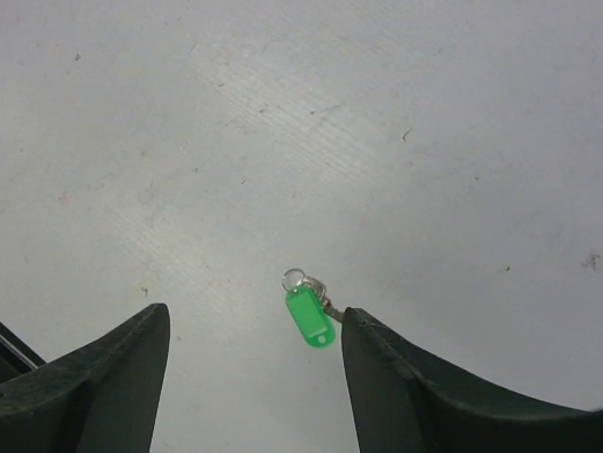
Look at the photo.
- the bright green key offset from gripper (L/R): 3.2cm to the right
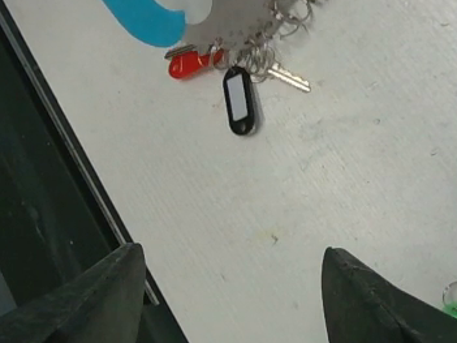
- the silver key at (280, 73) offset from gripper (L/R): 2.8cm to the right
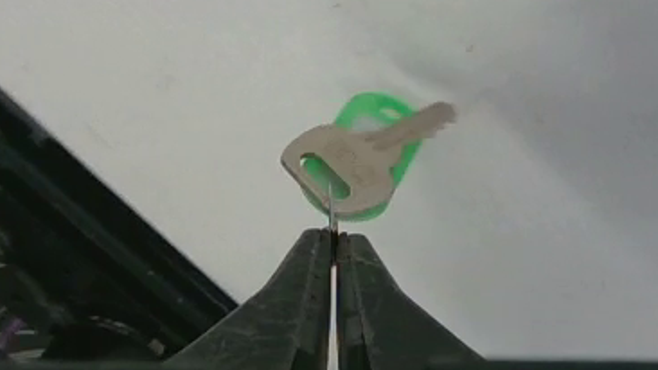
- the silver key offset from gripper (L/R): 0.7cm to the right
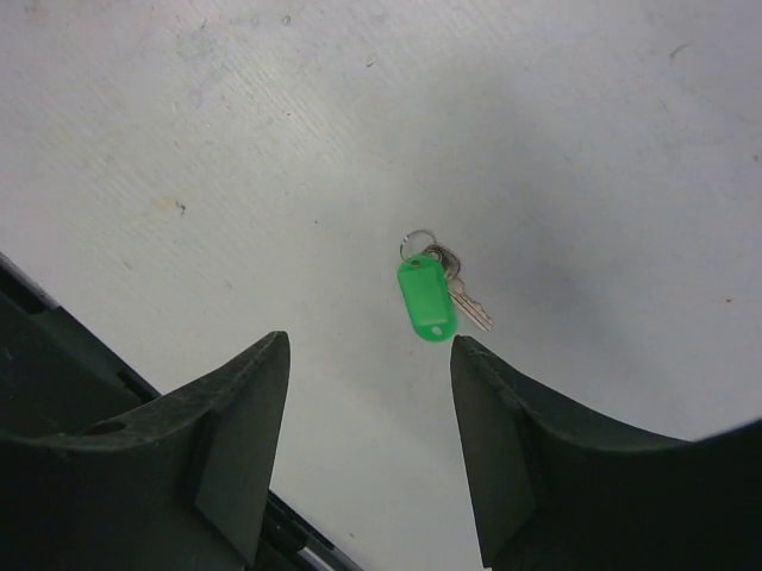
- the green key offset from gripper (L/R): 2.2cm to the right
